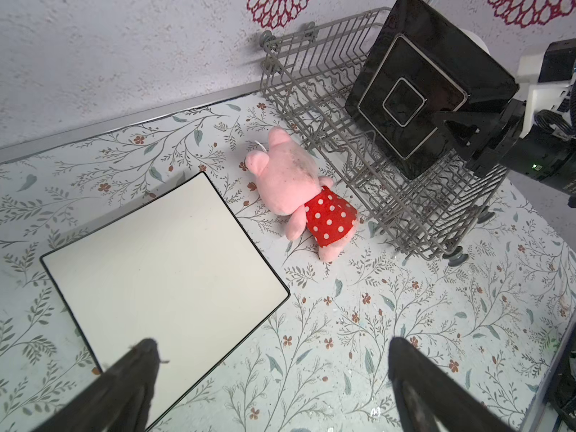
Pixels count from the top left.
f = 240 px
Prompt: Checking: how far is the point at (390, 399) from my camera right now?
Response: 35.4 centimetres

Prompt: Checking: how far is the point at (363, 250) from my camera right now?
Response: 43.4 centimetres

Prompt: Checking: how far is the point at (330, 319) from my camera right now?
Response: 37.1 centimetres

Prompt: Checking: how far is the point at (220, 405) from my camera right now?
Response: 29.0 centimetres

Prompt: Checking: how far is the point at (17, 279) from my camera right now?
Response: 27.4 centimetres

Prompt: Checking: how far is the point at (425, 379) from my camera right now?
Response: 7.4 centimetres

